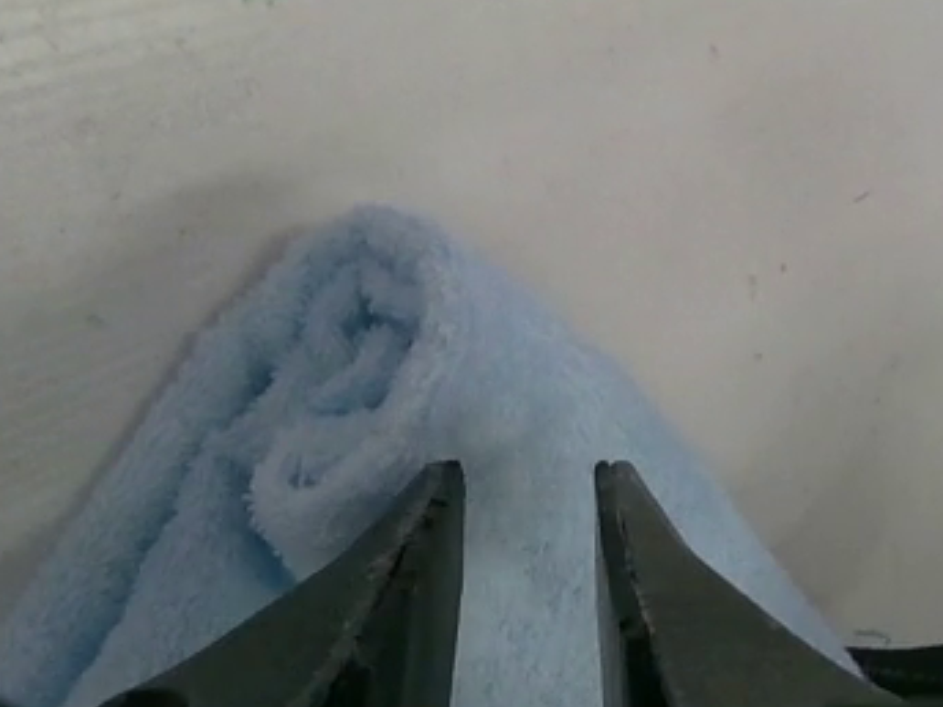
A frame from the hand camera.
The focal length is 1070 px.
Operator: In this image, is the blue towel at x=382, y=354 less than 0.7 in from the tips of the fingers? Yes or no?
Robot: No
